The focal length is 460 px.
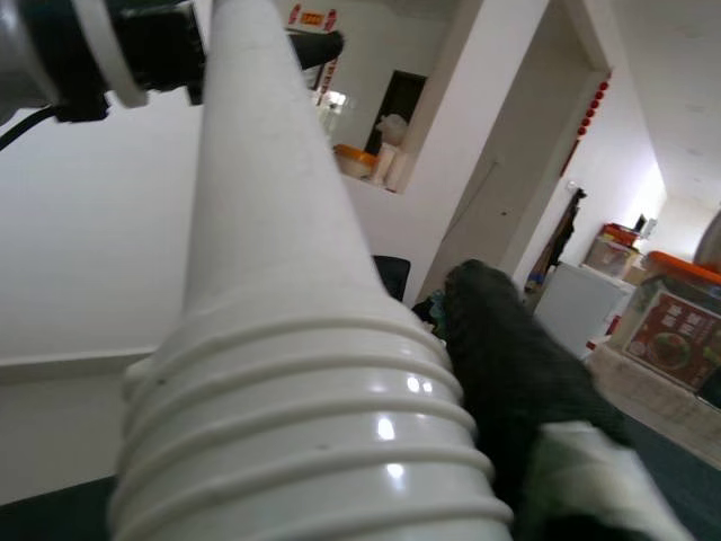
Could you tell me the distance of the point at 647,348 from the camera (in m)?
1.152

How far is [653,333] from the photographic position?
45.16 inches

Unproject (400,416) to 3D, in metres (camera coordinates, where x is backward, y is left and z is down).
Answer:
(-0.069, -0.006, 0.023)

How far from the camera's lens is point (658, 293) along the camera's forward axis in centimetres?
115.6

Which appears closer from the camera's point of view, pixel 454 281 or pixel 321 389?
pixel 321 389

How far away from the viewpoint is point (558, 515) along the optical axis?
0.206 feet

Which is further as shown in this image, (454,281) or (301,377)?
(454,281)

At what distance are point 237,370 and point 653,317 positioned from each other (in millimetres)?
1326

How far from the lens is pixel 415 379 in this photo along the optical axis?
75 millimetres

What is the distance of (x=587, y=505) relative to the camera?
0.065 meters

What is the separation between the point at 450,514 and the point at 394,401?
1.7 centimetres

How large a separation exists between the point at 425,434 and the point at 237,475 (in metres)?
0.027

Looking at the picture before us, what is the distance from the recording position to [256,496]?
2.41 inches

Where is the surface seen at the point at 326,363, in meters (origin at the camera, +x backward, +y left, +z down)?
(-0.074, 0.006, 0.016)

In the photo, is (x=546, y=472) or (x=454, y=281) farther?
(x=454, y=281)

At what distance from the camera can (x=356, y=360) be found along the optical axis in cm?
7.5

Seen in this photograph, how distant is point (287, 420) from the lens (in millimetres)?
68

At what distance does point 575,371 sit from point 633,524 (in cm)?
2.3

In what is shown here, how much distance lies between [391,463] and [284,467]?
15 millimetres

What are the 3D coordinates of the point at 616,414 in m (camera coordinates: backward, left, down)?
(-0.073, -0.041, 0.024)
